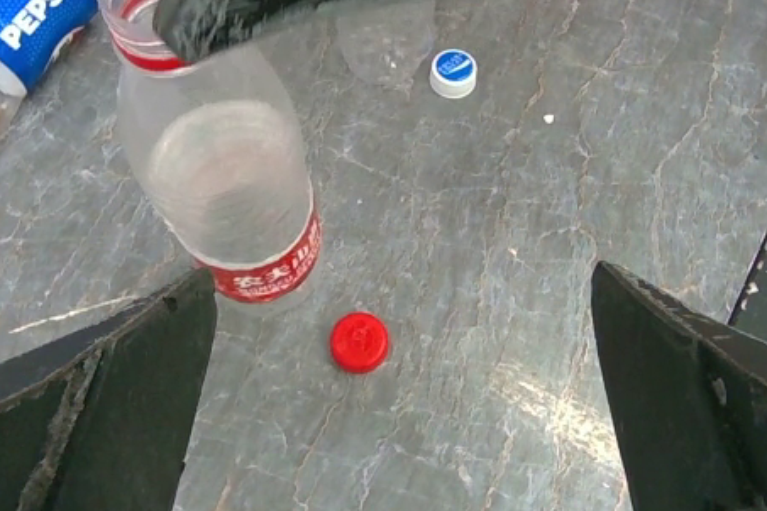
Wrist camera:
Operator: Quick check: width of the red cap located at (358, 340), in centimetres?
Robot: 3.1
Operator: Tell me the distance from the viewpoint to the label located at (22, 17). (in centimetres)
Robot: 39.4
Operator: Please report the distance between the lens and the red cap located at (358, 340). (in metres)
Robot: 0.354
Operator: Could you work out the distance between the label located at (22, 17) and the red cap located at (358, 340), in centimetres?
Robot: 27.8
